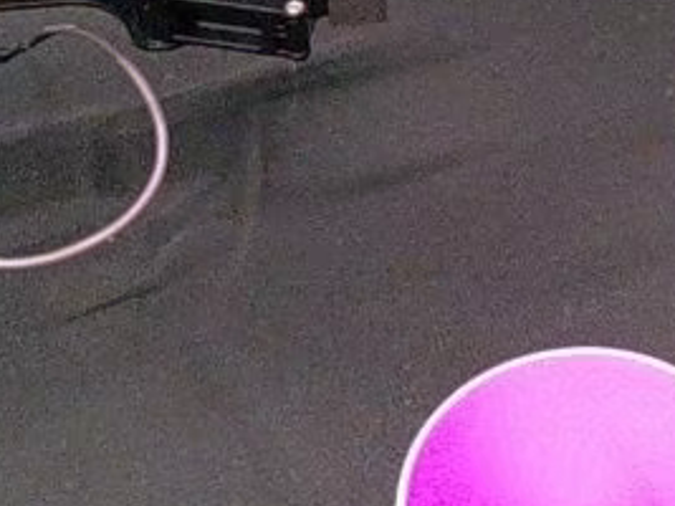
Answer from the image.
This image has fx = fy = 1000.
> Estimate the distance between the camera and the spot at pixel [570, 456].
A: 18.0 cm
B: 9.7 cm
C: 62.7 cm
D: 33.6 cm
A
> Estimate the distance between the camera and the spot at pixel [547, 158].
A: 60.0 cm
B: 38.7 cm
C: 25.0 cm
D: 92.9 cm
B
> Estimate the distance between the camera and the spot at pixel [628, 370].
A: 25.7 cm
B: 16.9 cm
C: 39.1 cm
D: 59.4 cm
B
> Estimate the distance between the camera and the spot at pixel [403, 180].
A: 39.2 cm
B: 62.9 cm
C: 100.8 cm
D: 24.5 cm
A
> Estimate the distance between the camera and the spot at pixel [21, 206].
A: 42.1 cm
B: 64.0 cm
A
> Estimate the distance between the camera and the spot at pixel [501, 74].
A: 45.0 cm
B: 85.6 cm
A
